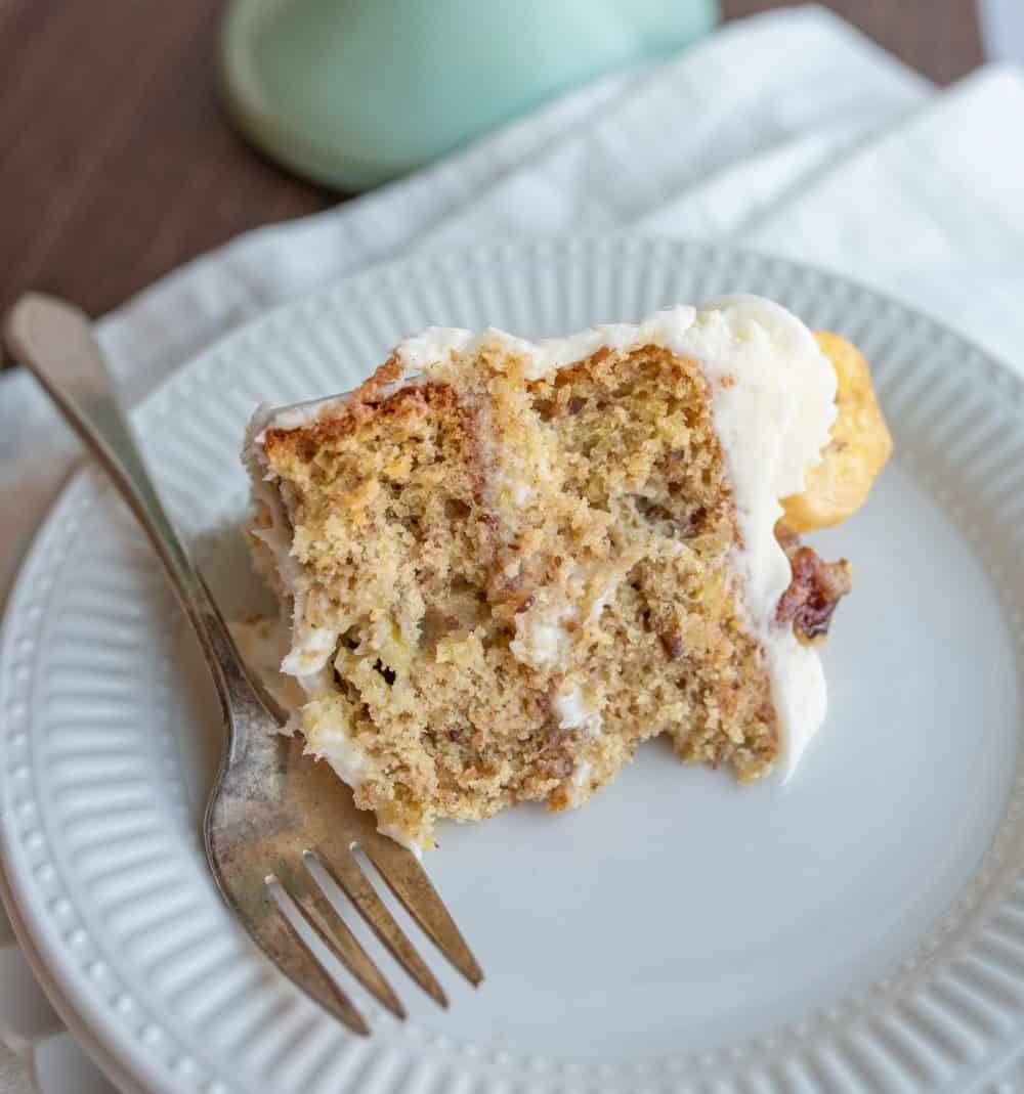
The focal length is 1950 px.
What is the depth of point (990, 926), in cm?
34.4
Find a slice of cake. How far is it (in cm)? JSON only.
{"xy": [561, 555], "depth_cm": 35.4}
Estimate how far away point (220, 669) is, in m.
0.37
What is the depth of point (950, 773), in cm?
37.0
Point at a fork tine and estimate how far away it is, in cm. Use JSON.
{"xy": [378, 917], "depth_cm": 34.5}
